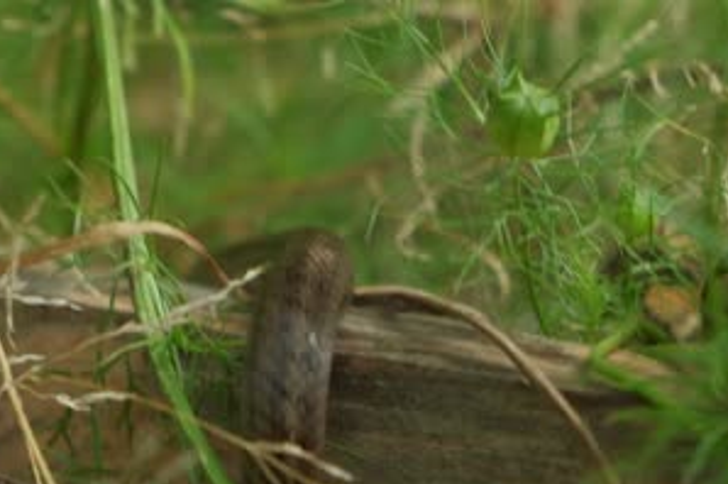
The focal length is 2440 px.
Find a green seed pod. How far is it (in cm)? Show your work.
Position in the image: (524, 118)
Edges: (506, 74), (538, 155)
Apparent size = sqrt((538 - 506)^2 + (155 - 74)^2) = 87 px
Real size: about 1.9 cm
Distance = focal length * real size / apparent size = 2440 * 1.9 / 87 = 53.3 cm
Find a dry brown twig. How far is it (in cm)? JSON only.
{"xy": [570, 414], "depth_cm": 50.5}
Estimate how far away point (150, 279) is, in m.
0.55
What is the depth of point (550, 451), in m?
0.52
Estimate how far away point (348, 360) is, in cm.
53.9
